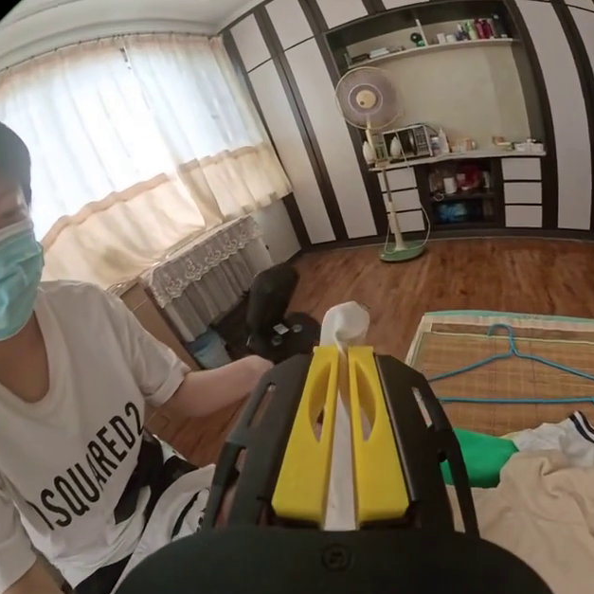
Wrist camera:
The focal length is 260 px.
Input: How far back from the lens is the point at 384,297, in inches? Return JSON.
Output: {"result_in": 80.1}
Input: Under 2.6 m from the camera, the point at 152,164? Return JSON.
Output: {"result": true}
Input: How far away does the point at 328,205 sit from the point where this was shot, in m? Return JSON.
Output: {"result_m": 3.071}
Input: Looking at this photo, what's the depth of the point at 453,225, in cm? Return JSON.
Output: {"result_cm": 240.5}
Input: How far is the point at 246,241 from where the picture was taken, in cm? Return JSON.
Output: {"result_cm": 209.8}
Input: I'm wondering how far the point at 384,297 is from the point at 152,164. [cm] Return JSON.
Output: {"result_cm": 210.1}
